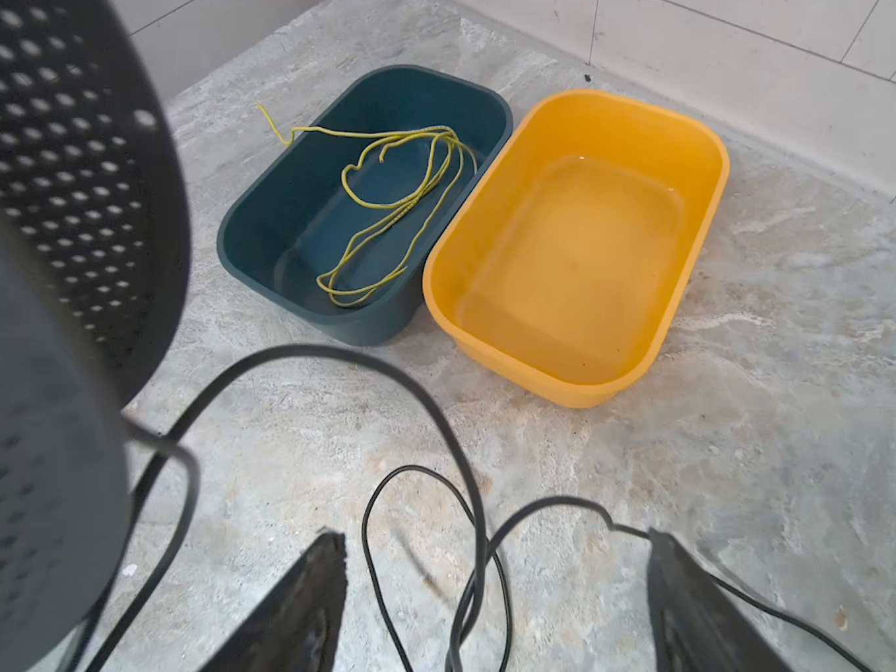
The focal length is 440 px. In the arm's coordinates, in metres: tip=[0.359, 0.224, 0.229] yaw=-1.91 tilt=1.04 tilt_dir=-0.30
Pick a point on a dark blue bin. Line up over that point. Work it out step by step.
Dark blue bin: at (293, 219)
Going straight down, the gripper lands at: (513, 596)
Offset right in the picture ≈ -0.186 m
Offset up in the picture ≈ 0.272 m
Picture right, in the arm's axes = (cos(yaw), sin(yaw)) = (cos(-1.91), sin(-1.91)) = (-0.333, -0.943)
Picture up, in the arm's axes = (-sin(yaw), cos(yaw)) = (0.943, -0.333)
Move = offset right × picture right + offset up × picture up = -0.186 × (-0.333, -0.943) + 0.272 × (0.943, -0.333) = (0.318, 0.085) m
Goal = tip + move = (0.359, 0.224) + (0.318, 0.085) = (0.677, 0.309) m
Length of the move = √(0.318² + 0.085²) = 0.329 m
Already lined up (within 0.02 m)? 0.329 ≥ 0.02, so no
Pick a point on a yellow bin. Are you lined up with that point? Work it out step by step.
Yellow bin: at (562, 261)
Going straight down, the gripper lands at: (513, 596)
Offset right in the picture ≈ 0.049 m
Offset up in the picture ≈ 0.224 m
Picture right, in the arm's axes = (cos(yaw), sin(yaw)) = (cos(-1.91), sin(-1.91)) = (-0.333, -0.943)
Picture up, in the arm's axes = (-sin(yaw), cos(yaw)) = (0.943, -0.333)
Move = offset right × picture right + offset up × picture up = 0.049 × (-0.333, -0.943) + 0.224 × (0.943, -0.333) = (0.195, -0.121) m
Goal = tip + move = (0.359, 0.224) + (0.195, -0.121) = (0.554, 0.103) m
Length of the move = √(0.195² + (-0.121)²) = 0.229 m
Lined up (within 0.02 m)? 0.229 ≥ 0.02, so no
